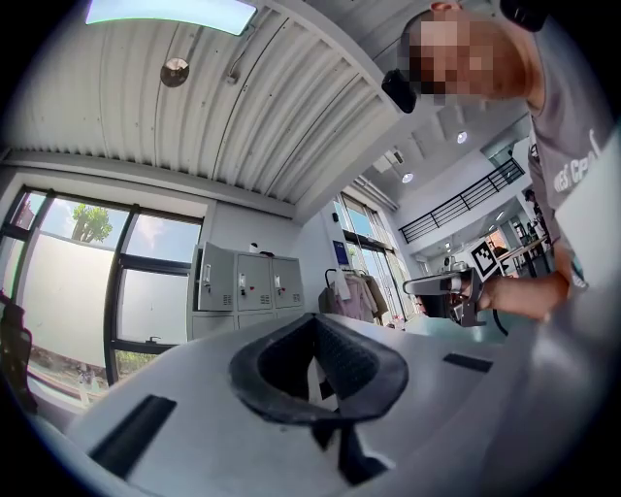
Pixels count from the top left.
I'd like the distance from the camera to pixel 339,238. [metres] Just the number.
2.84
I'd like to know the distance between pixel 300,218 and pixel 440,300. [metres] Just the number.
2.10
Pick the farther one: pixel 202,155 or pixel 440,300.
pixel 202,155
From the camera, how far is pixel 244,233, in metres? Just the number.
1.66
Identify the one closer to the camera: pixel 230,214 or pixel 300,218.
pixel 230,214
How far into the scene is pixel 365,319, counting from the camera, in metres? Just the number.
1.80
